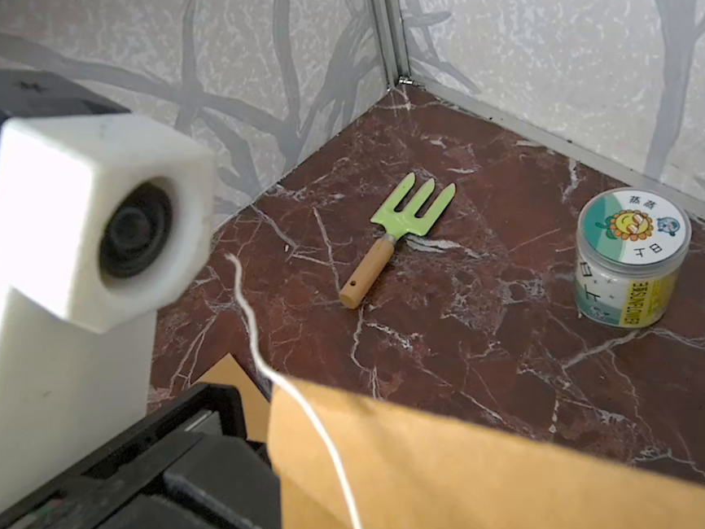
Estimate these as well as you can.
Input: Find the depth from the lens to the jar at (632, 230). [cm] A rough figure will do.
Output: 45 centimeters
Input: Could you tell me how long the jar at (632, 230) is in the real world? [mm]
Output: 110 millimeters
